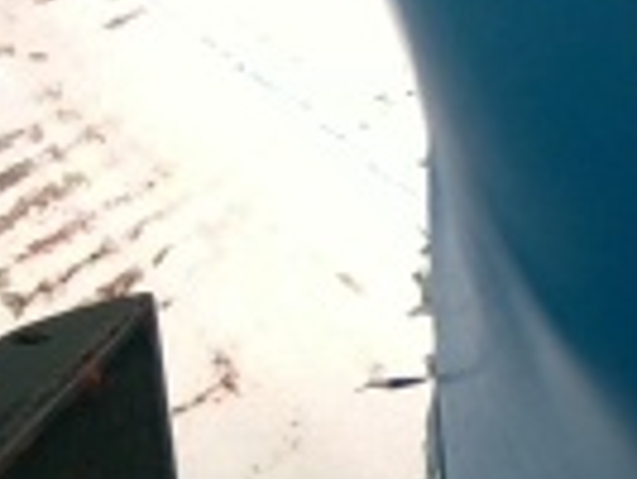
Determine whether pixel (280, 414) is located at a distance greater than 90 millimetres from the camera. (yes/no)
Yes
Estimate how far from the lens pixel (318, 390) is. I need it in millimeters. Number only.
199
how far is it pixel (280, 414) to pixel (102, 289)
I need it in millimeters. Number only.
50
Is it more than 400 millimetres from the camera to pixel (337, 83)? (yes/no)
No
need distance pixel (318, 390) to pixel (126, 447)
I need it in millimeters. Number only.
106
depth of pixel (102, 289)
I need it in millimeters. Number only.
224
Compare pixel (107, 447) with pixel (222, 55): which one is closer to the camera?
pixel (107, 447)
